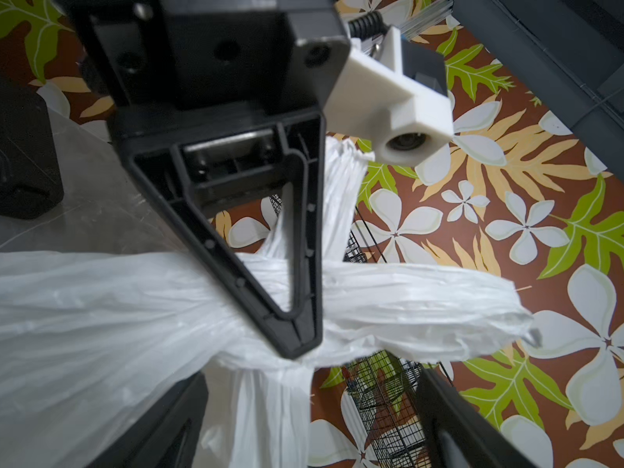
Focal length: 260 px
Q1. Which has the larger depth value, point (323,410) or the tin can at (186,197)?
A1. I can't find the tin can in this picture.

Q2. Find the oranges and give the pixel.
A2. I can't tell, because I don't see any oranges.

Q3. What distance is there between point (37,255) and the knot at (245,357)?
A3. Estimated: 75mm.

